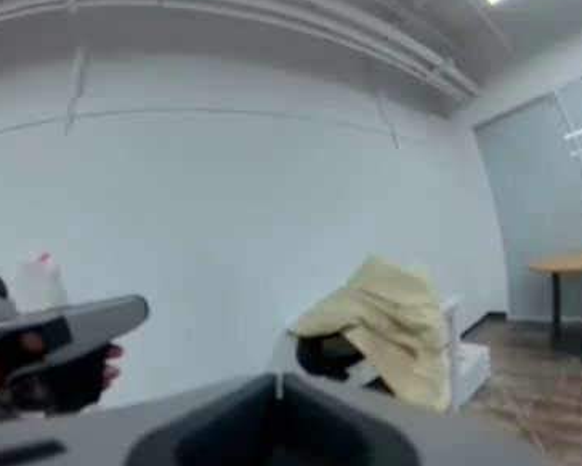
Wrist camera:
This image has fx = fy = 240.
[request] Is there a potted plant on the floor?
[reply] No, there is no potted plant in view.
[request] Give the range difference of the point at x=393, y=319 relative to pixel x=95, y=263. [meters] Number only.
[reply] -0.63
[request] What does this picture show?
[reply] A room with a plain white wall, a pale yellow cloth draped over something, a wooden-topped table at the right, and dark gripper parts in the foreground.
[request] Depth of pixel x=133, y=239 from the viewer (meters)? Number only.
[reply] 1.09
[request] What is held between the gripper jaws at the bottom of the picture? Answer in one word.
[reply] Nothing
